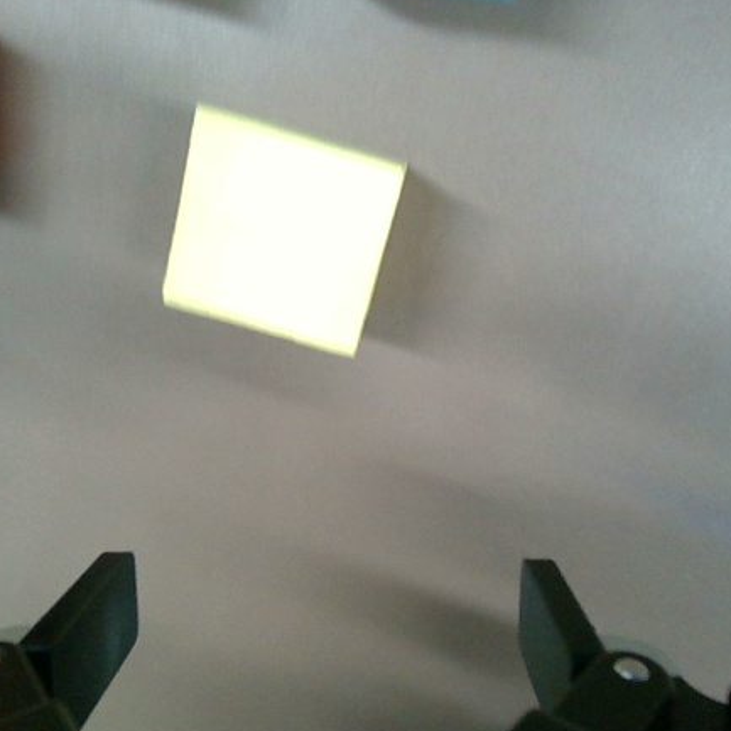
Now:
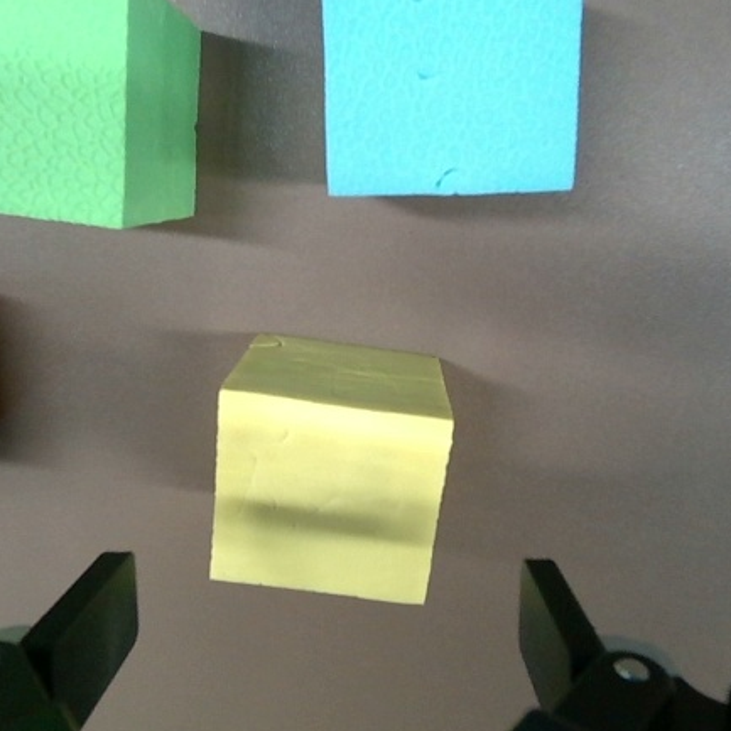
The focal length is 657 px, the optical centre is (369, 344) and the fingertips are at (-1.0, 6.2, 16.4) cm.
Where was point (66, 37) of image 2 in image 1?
out of view
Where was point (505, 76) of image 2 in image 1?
out of view
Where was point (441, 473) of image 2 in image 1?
[385, 225]
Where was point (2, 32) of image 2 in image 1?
out of view
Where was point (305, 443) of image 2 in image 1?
[263, 176]
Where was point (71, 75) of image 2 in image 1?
out of view
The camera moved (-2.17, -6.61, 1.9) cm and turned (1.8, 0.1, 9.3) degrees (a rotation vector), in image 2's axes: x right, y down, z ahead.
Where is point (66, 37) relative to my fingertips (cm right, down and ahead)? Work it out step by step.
In image 1: out of view, so can't triangulate
Depth by eye ~ 15.4 cm
Right of the camera = (x - centre x) * depth / focal length = (66 - 369) * 15.4 / 657 = -7.1 cm
Down from the camera = (y - centre y) * depth / focal length = (37 - 344) * 15.4 / 657 = -7.2 cm
Offset = (right, down, depth) - fingertips = (-7.1, -7.2, 15.4) - (-1.0, 6.2, 16.4) = (-6.1, -13.4, -1.0) cm
Between the fingers? no
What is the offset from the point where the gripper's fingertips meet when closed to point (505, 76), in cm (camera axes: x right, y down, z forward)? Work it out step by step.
In image 1: out of view, so can't triangulate
Depth by eye ~ 15.0 cm
Right of the camera = (x - centre x) * depth / focal length = (505 - 369) * 15.0 / 657 = 3.1 cm
Down from the camera = (y - centre y) * depth / focal length = (76 - 344) * 15.0 / 657 = -6.1 cm
Offset = (right, down, depth) - fingertips = (3.1, -6.1, 15.0) - (-1.0, 6.2, 16.4) = (4.1, -12.3, -1.4) cm
Between the fingers? no
